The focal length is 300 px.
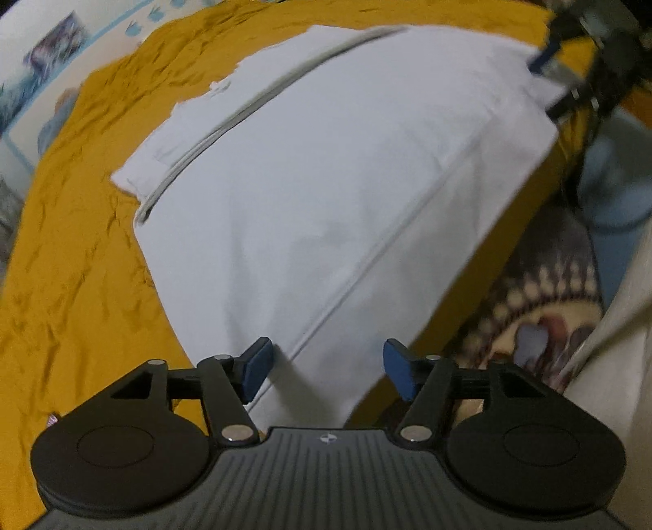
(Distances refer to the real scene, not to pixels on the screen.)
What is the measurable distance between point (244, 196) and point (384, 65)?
0.754 feet

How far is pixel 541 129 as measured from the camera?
17.3 centimetres

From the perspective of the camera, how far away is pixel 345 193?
0.186 metres

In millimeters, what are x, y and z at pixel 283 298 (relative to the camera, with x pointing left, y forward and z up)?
(23, 166, -14)

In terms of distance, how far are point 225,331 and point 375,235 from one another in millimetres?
104

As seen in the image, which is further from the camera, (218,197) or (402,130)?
(218,197)

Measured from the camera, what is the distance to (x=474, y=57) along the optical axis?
0.766 ft

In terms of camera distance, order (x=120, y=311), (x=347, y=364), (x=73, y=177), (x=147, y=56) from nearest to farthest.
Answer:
1. (x=347, y=364)
2. (x=120, y=311)
3. (x=73, y=177)
4. (x=147, y=56)

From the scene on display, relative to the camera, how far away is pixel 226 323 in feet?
0.568

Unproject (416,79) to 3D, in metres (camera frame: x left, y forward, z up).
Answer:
(-0.089, 0.242, 0.189)

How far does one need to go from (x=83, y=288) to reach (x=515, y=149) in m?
0.464

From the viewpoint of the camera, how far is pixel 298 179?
0.692 feet

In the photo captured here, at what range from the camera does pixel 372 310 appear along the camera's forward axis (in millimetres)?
157

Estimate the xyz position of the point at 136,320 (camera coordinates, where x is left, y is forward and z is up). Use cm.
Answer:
(16.4, 22.3, -4.1)

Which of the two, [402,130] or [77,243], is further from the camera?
[77,243]

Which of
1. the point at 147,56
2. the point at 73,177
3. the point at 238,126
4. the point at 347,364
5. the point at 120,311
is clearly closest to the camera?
the point at 347,364

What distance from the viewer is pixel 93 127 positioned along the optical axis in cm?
86.3

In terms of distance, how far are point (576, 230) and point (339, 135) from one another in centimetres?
25.7

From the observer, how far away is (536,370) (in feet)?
0.628

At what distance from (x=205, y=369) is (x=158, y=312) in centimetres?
15.8

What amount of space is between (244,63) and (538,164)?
569 millimetres

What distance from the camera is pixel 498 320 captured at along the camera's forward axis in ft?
0.722
